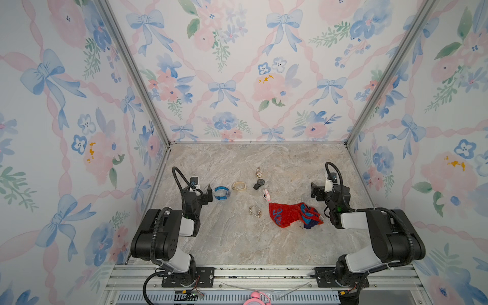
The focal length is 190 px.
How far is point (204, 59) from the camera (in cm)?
88.7
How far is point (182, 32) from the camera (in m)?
0.791
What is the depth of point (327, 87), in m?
0.988
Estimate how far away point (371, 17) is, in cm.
75.6
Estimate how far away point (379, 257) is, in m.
0.479
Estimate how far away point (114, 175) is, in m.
0.766
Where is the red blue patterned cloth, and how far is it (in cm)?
(285, 215), 90.8 cm
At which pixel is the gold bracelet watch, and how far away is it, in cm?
(254, 210), 93.7 cm
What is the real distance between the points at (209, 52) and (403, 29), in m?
0.819
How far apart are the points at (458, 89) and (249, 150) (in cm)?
90.7
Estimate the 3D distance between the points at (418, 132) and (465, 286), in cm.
53.8
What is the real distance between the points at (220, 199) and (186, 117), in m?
0.530
